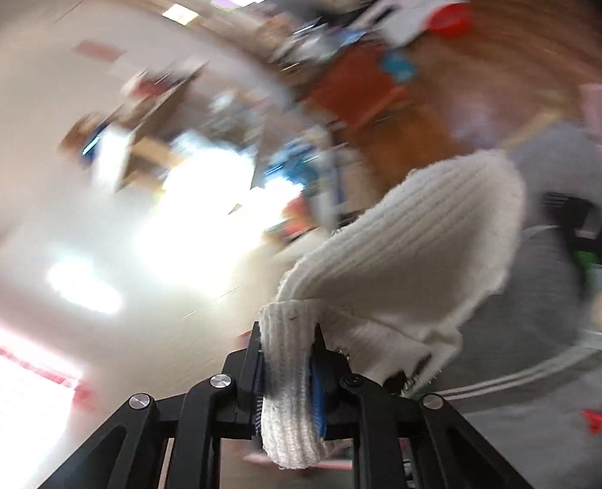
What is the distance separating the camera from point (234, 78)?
1.206m

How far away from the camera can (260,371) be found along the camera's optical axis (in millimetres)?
80

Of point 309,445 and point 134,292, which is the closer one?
point 309,445

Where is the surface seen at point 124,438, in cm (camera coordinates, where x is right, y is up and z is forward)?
(-4.3, -4.8, 4.1)

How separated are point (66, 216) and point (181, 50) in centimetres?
125.9

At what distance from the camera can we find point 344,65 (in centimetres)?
106.0

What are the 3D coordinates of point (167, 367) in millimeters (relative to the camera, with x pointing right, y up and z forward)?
(-295, -275, 495)

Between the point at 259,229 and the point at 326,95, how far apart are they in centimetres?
84.4

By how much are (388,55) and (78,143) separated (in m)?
1.583

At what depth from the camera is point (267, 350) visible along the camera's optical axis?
9.1cm

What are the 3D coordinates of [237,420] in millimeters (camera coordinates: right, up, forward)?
(-16, -47, 59)

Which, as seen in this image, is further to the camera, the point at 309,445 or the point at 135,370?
the point at 135,370

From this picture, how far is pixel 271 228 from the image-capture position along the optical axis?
0.833 metres

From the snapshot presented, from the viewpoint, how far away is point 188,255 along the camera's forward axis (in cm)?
67.3

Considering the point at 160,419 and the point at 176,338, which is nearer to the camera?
the point at 160,419

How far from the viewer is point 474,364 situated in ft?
1.021

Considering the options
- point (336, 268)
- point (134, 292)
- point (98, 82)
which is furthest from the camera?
point (98, 82)

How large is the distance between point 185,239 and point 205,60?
3.821ft

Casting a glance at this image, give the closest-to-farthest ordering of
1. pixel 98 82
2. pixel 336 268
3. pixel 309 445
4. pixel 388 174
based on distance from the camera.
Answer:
pixel 309 445, pixel 336 268, pixel 98 82, pixel 388 174

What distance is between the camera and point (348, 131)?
4.570 ft

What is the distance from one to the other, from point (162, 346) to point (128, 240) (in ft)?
0.912

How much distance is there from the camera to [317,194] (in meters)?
0.927

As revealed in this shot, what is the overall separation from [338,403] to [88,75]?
133.6 cm
